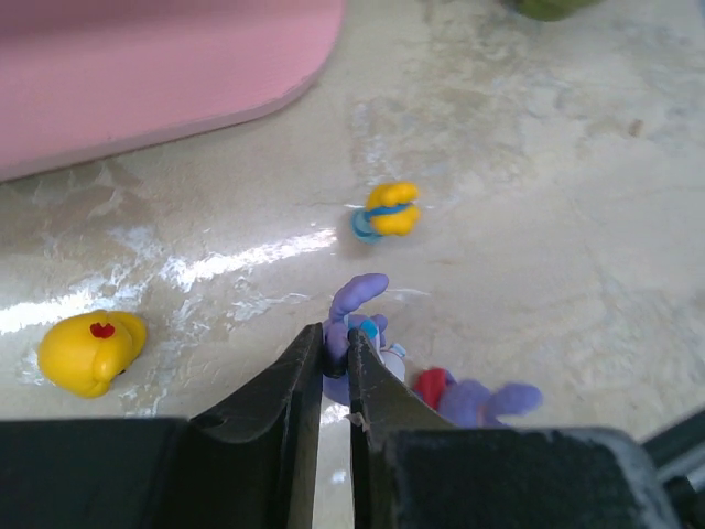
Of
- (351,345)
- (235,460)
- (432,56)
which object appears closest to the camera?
(235,460)

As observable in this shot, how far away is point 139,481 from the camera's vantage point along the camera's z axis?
3.0 centimetres

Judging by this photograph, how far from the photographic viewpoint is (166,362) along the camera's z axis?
234 millimetres

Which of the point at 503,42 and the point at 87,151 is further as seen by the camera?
the point at 503,42

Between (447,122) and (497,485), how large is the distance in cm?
30.8

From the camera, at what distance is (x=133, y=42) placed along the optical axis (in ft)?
0.733

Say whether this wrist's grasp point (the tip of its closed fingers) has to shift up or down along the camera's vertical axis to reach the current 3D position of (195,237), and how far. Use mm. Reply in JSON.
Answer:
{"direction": "up", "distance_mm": 42}

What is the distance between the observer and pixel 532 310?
0.309 m

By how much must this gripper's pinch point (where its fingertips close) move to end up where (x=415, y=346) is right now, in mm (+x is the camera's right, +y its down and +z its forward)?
(45, 27, 131)

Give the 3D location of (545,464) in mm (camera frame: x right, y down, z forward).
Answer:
(14, 15, 32)

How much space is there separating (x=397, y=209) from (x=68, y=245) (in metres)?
0.177

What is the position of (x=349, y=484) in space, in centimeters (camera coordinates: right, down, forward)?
(-0.6, 12.9, 25.5)

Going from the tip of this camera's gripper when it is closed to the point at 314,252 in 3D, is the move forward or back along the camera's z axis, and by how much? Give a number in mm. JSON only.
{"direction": "forward", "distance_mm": 119}

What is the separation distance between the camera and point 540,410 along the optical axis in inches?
11.81

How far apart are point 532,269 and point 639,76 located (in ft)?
0.713

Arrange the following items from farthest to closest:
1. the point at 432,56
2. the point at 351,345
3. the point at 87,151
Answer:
the point at 432,56, the point at 87,151, the point at 351,345

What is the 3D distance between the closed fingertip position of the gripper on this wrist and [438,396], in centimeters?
12.4

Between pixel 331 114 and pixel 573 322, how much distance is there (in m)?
0.231

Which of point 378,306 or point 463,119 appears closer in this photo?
point 378,306

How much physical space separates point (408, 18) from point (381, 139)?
0.099 metres

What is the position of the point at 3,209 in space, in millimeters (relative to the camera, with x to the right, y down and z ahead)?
(-185, -30, 221)

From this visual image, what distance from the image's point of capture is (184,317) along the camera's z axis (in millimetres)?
240

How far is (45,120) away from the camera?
207 millimetres

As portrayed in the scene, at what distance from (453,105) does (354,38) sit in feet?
0.277

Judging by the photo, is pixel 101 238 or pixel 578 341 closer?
pixel 101 238

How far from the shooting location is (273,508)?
5.9cm

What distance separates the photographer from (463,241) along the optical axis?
299 mm
